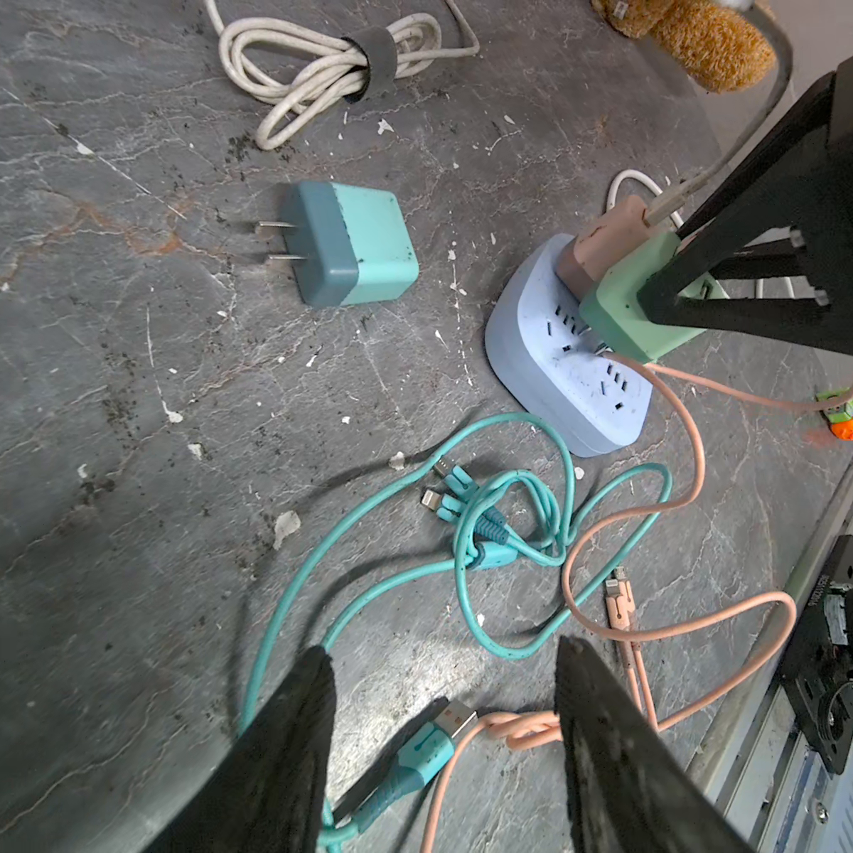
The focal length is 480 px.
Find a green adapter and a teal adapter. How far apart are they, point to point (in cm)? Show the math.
Green adapter: at (613, 312), depth: about 20.4 cm
Teal adapter: at (347, 238), depth: about 18.5 cm
Offset across the image: about 11.2 cm
Depth offset = 20.4 - 18.5 = 1.9 cm
Distance = sqrt(offset across the image^2 + depth offset^2) = sqrt(11.2^2 + 1.9^2) = 11.4 cm
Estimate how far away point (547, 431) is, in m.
0.247
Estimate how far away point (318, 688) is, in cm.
8.1
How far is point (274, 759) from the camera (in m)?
0.063
